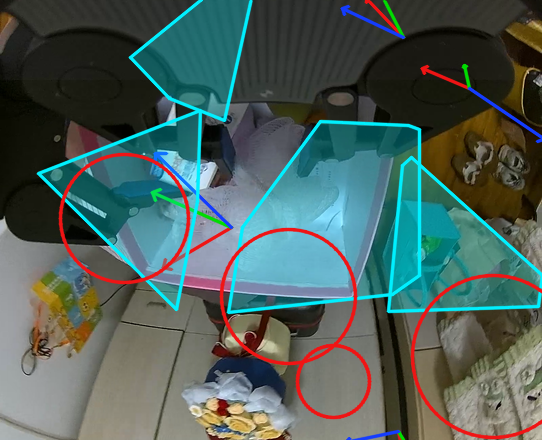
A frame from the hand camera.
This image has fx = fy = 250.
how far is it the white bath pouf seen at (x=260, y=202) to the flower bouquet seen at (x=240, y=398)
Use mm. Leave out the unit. 458
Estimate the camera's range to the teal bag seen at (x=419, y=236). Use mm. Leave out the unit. 639
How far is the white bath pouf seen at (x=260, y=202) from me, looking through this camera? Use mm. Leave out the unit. 134
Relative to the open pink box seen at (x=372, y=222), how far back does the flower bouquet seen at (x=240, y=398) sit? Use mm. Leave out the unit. 267
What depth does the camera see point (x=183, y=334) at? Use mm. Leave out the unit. 853
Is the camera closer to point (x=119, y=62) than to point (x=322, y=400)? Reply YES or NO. YES
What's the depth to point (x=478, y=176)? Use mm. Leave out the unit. 772
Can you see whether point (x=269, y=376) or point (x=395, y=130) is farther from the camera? point (x=269, y=376)
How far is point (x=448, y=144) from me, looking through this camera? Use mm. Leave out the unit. 782
